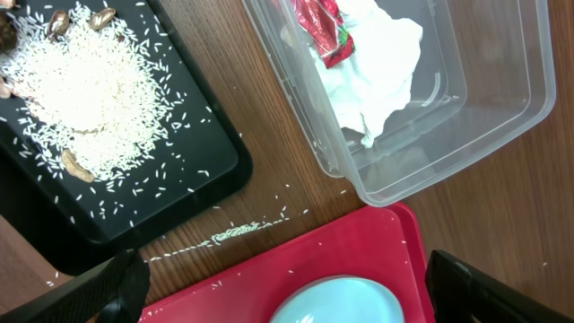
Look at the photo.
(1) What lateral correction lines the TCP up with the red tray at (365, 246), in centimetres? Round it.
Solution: Right: 9 centimetres
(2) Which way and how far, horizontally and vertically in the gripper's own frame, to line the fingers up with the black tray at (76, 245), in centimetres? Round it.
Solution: Left: 19 centimetres, then down: 11 centimetres
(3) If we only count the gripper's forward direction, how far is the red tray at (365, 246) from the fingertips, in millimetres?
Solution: Around 201 millimetres
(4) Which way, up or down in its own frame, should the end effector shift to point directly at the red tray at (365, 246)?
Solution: Down
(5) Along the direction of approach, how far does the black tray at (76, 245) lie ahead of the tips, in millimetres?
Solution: Around 133 millimetres
